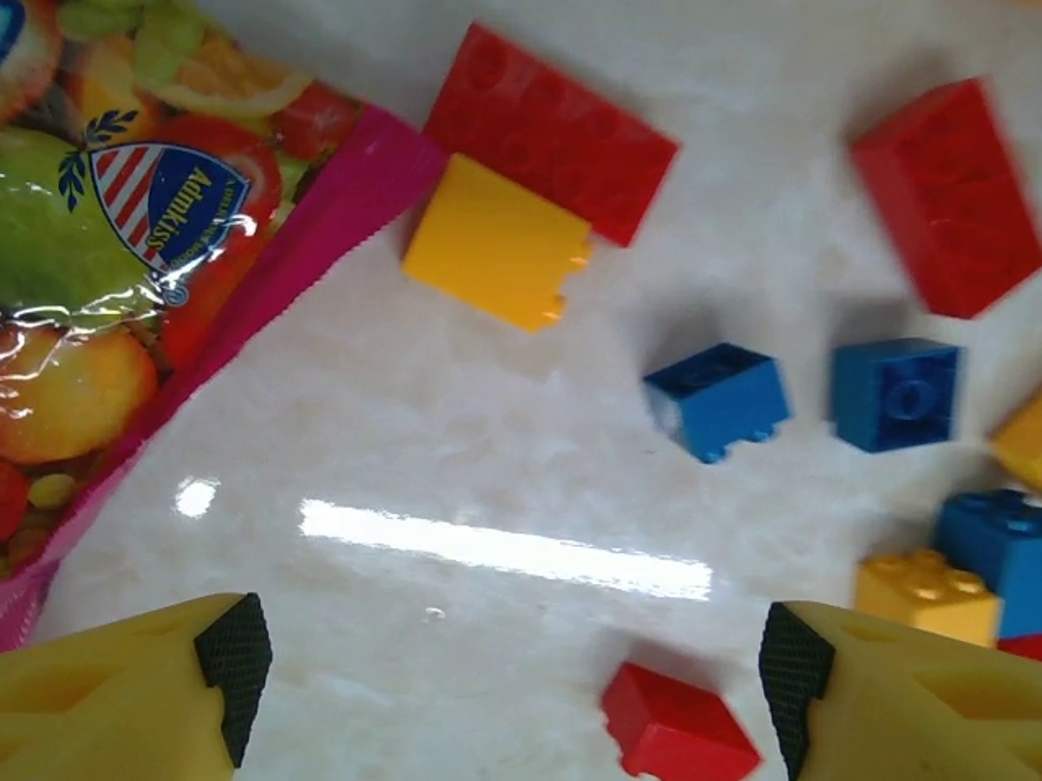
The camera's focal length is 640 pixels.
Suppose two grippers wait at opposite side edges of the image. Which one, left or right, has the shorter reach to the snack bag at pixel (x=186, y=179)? left
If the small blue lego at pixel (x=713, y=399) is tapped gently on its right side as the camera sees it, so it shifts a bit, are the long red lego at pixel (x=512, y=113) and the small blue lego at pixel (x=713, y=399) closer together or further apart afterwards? closer together
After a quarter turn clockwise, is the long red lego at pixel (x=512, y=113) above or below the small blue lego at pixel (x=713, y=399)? above
